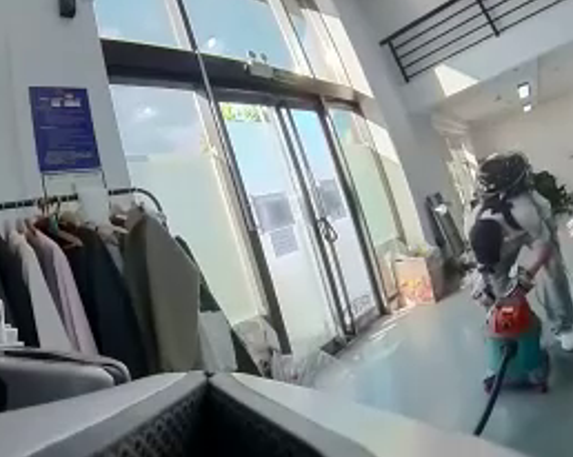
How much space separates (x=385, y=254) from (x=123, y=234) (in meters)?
3.404

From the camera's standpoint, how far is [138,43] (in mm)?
2076

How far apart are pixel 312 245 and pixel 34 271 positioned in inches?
97.88

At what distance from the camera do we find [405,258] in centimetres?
386.3

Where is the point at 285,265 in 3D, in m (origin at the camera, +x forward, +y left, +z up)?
(2.804, 0.005, -0.303)

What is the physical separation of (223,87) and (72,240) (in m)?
2.179

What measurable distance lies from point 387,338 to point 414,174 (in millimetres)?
2422

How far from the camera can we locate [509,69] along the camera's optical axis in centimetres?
431.8

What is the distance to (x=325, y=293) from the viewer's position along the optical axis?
3120 millimetres

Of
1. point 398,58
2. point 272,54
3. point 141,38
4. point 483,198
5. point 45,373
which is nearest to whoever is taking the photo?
point 45,373

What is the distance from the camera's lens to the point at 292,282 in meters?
2.820

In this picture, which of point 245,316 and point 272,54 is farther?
point 272,54

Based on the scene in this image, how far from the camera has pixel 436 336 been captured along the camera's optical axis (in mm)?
2810

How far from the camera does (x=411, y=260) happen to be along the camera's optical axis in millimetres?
3815

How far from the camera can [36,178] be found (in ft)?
4.016

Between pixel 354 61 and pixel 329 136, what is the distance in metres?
1.462

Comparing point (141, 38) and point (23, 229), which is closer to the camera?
point (23, 229)

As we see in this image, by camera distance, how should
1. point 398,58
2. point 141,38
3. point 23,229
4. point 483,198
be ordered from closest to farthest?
point 23,229 → point 483,198 → point 141,38 → point 398,58

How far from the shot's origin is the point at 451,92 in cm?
479.2

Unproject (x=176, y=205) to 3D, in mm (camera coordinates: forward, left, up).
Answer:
(2182, 736, 158)

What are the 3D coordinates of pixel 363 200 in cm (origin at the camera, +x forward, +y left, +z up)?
(396.9, -89.5, 31.8)

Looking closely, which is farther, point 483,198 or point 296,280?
point 296,280

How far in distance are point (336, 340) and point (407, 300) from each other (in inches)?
49.16
